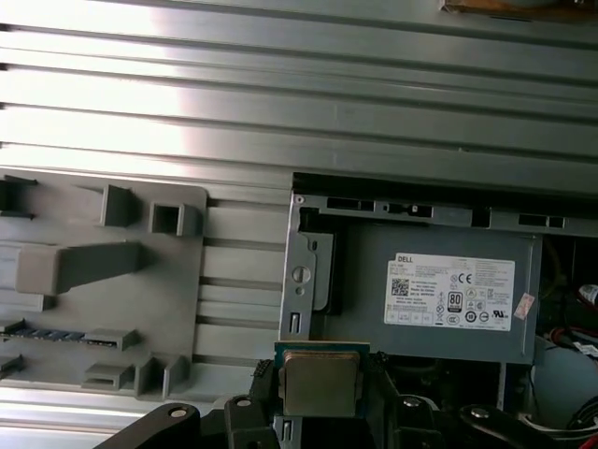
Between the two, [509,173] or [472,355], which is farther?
[509,173]

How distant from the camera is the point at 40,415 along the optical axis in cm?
37.3

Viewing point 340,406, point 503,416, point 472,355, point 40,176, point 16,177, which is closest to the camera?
point 503,416

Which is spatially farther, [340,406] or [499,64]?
[499,64]

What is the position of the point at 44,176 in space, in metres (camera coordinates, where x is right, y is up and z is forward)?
(-0.255, 0.054, 0.368)

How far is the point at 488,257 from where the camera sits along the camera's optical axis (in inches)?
8.73

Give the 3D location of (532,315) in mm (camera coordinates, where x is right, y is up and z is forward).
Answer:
(142, -52, 222)

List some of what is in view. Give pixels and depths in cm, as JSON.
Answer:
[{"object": "cpu", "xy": [320, 382], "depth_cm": 14.9}]

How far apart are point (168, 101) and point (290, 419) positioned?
0.320 metres

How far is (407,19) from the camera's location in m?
0.380

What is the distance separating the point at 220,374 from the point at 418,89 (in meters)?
0.356

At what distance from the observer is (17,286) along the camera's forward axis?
0.228m

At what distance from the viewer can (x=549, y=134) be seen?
1.252 ft

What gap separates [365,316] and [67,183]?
0.323 meters

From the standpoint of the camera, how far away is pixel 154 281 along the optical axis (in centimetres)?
36.9

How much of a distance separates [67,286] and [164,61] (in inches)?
9.87

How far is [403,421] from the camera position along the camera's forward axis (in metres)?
0.098

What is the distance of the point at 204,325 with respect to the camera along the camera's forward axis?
0.375m
